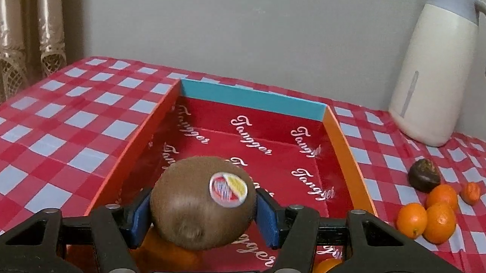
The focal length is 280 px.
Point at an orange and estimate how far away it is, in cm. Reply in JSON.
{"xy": [412, 220], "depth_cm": 18.1}
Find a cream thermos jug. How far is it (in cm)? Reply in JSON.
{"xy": [431, 85], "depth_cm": 30.2}
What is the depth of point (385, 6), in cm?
37.5
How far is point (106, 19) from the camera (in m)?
0.527
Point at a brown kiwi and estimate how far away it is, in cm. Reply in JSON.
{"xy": [187, 217], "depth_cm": 11.2}
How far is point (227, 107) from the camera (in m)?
0.298
